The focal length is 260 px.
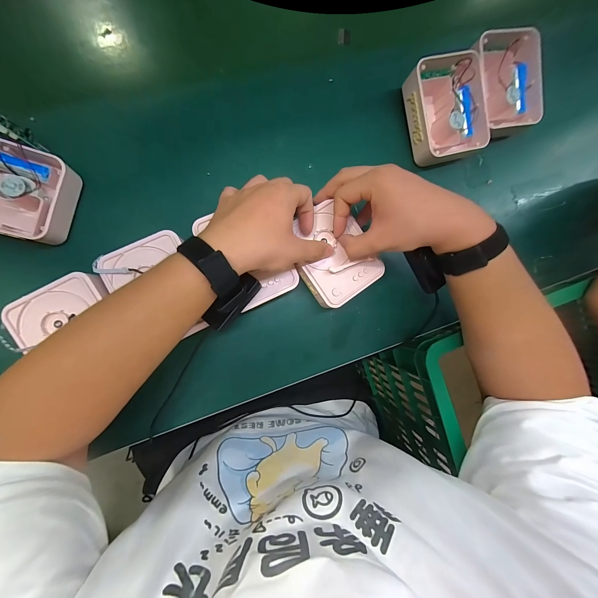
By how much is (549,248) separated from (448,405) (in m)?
0.334

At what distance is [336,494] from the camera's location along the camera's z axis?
264 mm

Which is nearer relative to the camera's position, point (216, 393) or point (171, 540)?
point (171, 540)

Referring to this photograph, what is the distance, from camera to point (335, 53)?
0.387m

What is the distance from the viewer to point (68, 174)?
0.994ft

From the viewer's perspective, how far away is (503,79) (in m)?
0.373

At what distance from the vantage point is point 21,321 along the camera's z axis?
0.921 feet

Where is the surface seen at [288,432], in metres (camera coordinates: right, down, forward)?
(-0.015, 0.204, 0.391)

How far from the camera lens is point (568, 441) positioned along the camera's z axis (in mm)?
233

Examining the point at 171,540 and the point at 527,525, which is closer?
the point at 527,525

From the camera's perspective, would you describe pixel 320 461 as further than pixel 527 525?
Yes

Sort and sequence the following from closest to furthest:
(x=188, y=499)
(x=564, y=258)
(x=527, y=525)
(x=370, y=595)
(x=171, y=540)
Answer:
1. (x=370, y=595)
2. (x=527, y=525)
3. (x=171, y=540)
4. (x=188, y=499)
5. (x=564, y=258)

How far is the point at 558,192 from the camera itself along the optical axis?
1.467 feet

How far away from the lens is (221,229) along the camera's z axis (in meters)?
0.233

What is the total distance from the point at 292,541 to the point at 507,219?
1.760ft

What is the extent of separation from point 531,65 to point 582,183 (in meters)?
0.222

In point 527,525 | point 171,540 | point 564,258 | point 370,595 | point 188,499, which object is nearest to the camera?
point 370,595

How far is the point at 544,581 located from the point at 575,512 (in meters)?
0.060

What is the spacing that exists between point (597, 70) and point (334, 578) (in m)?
1.079

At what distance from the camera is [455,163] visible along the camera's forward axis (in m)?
0.417

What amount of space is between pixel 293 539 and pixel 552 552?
0.186m

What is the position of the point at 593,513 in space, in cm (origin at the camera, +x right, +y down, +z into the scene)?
(21.8, 15.8, 18.8)

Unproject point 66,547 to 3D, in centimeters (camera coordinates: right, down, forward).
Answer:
(-17.1, 18.3, 18.8)
